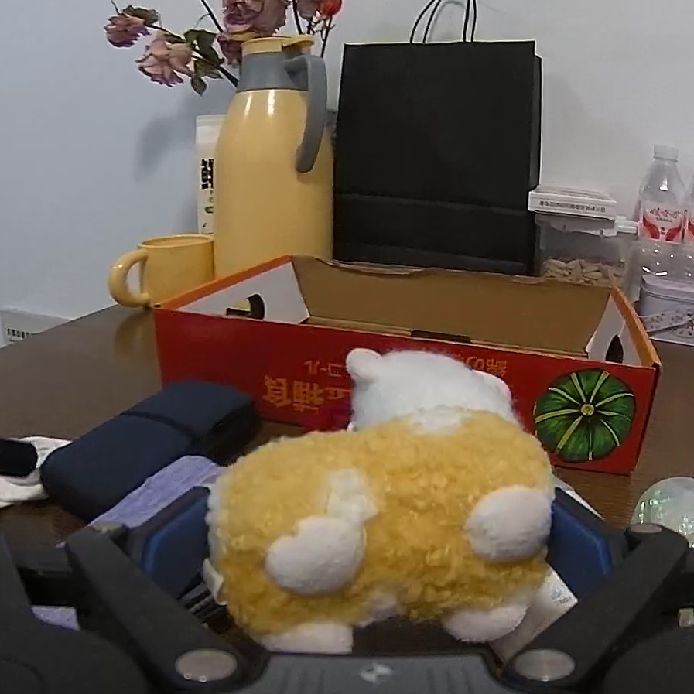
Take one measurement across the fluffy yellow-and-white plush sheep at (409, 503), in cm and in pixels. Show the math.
Actual size ≈ 7.4 cm
Edges: (209, 496), (551, 509)
Size in the image = √((551 − 209)² + (509 − 496)²) = 342 px
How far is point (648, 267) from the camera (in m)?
0.649
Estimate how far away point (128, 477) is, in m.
0.259
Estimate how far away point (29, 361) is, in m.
0.472
